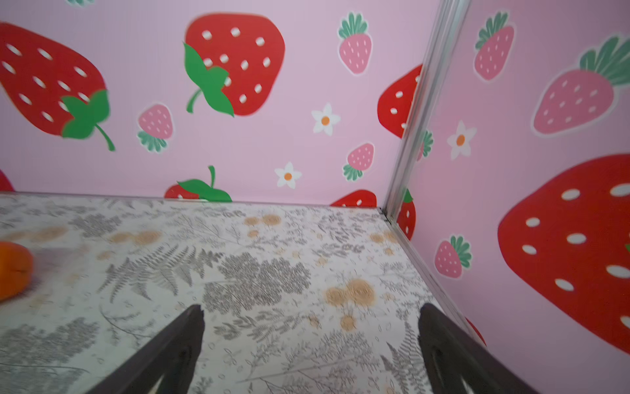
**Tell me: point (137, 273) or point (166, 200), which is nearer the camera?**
Point (137, 273) sits closer.

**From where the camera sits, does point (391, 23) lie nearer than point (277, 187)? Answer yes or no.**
yes

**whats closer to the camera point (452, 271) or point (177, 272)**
Should be point (177, 272).

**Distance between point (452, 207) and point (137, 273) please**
About 52.5 centimetres apart.

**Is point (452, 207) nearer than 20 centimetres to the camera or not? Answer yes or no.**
no

